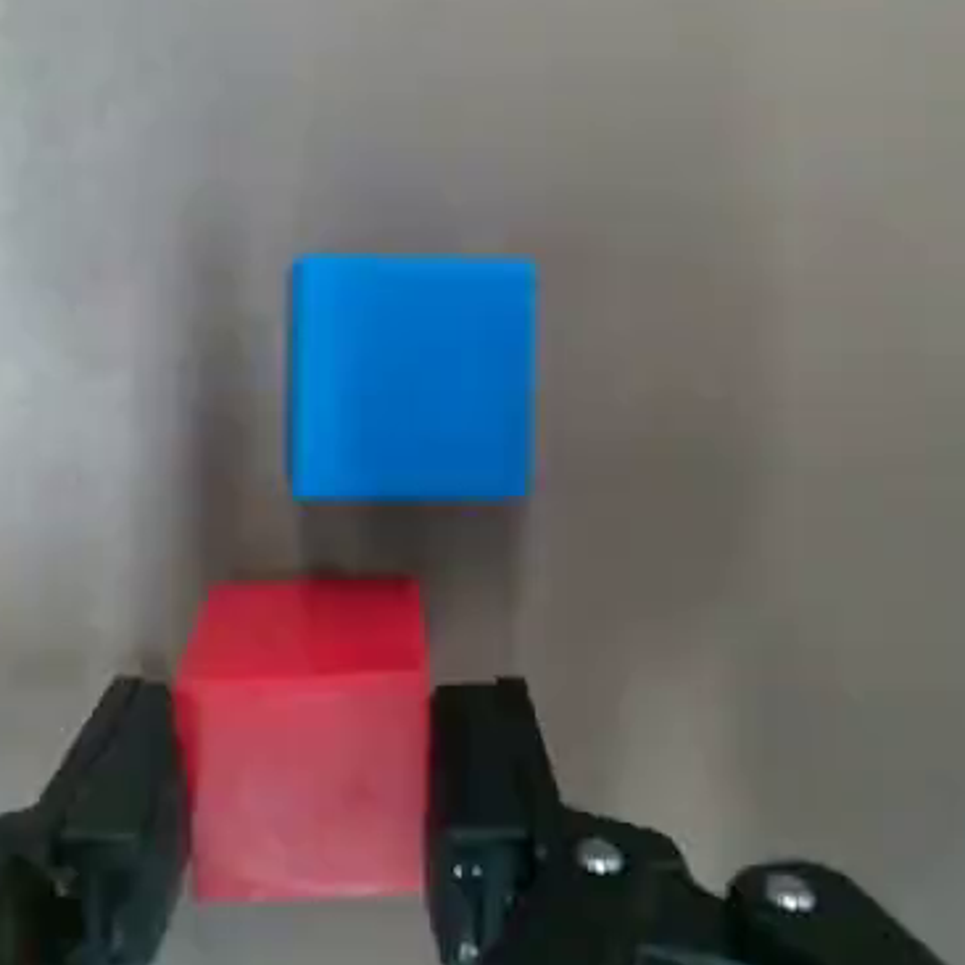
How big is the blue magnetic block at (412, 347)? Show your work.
Real span ~ 3.4 cm
Endpoints: (412, 259), (412, 499)
Apparent span = 499 - 259 = 240 px
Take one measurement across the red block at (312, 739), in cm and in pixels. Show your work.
Real span ~ 3.2 cm
Endpoints: (180, 739), (425, 739)
Apparent span = 425 - 180 = 245 px
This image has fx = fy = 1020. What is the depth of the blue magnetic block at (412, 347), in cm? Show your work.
Depth = focal length * real span / apparent span = 1020 * 3.4 / 240 = 14.4 cm
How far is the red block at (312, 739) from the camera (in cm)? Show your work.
Depth = focal length * real span / apparent span = 1020 * 3.2 / 245 = 13.3 cm
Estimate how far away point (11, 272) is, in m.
0.17
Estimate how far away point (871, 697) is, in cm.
19.7
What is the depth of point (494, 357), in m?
0.15
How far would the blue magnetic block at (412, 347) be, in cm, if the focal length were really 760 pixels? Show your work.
Depth = focal length * real span / apparent span = 760 * 3.4 / 240 = 10.8 cm
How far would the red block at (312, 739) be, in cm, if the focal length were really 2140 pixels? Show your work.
Depth = focal length * real span / apparent span = 2140 * 3.2 / 245 = 28.0 cm
